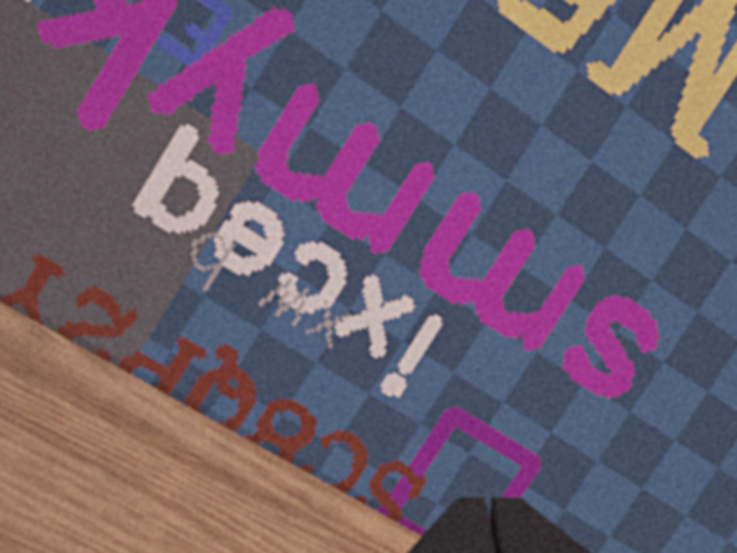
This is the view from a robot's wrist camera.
Question: If I'm looking through this camera, how far away is the surface at (709, 284)? Give it in cm. Return JSON.
Answer: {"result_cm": 15.0}

Question: Depth to the surface at (638, 9), please. Give it in cm. Return JSON.
Answer: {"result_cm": 14.2}

Question: From this vantage point, how far off is the surface at (445, 123)? Give it in cm. Return JSON.
Answer: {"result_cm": 14.0}

Question: i need the depth for the surface at (719, 284)
Give it in cm. Return JSON.
Answer: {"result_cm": 15.0}

Question: How far off is the surface at (268, 6) from whoever took this picture? Give it in cm. Return JSON.
Answer: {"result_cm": 13.4}

Question: Range to the surface at (385, 284)? Give it in cm. Return JSON.
Answer: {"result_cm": 14.2}

Question: how far is the surface at (385, 284) from the surface at (78, 190) in real life
Give it in cm. Return JSON.
Answer: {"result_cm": 5.0}

